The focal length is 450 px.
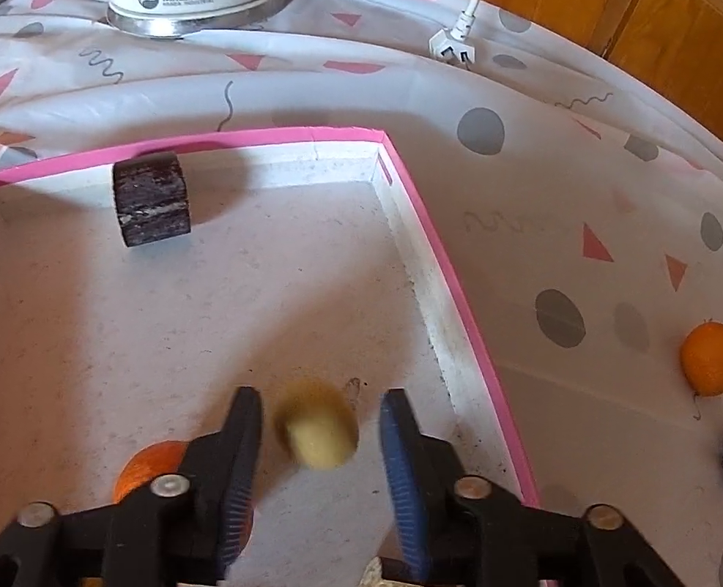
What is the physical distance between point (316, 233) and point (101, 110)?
0.465 feet

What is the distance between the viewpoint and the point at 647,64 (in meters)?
0.328

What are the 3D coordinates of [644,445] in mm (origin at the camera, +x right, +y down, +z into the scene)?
(135, 71, 173)

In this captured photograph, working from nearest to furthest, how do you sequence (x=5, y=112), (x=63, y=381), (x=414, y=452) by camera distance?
1. (x=414, y=452)
2. (x=63, y=381)
3. (x=5, y=112)

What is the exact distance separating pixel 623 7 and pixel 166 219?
16.33 inches

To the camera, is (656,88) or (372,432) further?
(656,88)

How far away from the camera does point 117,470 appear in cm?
12.3

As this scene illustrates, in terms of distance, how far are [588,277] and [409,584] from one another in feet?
0.584

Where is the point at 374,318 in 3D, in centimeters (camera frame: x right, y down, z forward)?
(0.5, 1.0, 17.3)

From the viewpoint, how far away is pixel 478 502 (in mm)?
70

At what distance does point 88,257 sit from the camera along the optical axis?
15.9cm

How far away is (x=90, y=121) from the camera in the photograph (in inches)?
7.75

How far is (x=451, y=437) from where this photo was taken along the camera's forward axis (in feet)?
0.507

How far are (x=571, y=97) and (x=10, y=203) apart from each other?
386 millimetres

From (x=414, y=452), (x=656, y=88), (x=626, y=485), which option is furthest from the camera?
(x=656, y=88)

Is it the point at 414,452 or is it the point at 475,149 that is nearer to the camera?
the point at 414,452

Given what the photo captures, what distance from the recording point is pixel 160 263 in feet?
0.543

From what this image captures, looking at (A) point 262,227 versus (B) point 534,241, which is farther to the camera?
(B) point 534,241

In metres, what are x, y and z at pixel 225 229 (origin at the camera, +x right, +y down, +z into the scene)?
(-0.056, -0.027, 0.180)

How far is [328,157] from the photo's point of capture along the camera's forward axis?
0.194m

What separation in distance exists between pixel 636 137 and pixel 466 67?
13.5 cm

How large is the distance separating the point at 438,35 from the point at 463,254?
0.588ft

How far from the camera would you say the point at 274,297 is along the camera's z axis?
0.555ft
